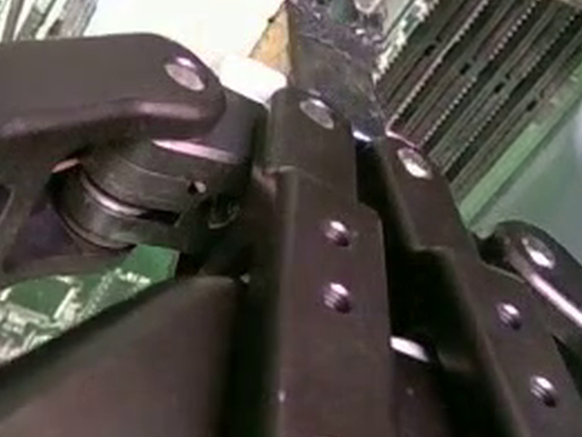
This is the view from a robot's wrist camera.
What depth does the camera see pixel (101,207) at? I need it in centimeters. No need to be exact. approx. 11 cm
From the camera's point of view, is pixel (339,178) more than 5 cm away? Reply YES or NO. YES
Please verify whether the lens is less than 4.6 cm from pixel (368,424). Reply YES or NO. NO
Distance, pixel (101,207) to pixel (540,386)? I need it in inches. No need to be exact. approx. 2 in
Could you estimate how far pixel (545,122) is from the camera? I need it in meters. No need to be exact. approx. 0.22 m
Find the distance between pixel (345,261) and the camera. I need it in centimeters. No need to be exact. approx. 9 cm
